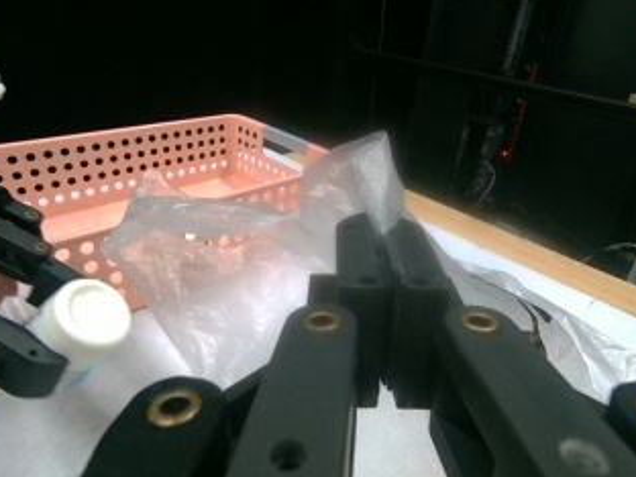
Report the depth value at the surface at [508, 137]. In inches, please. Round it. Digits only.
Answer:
76
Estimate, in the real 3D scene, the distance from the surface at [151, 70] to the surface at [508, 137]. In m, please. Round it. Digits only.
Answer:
1.47
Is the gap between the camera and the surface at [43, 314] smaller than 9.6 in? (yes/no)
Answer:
Yes
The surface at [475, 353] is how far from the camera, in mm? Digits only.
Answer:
63
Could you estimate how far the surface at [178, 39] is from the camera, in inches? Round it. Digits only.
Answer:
49
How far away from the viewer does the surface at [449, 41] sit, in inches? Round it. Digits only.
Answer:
55
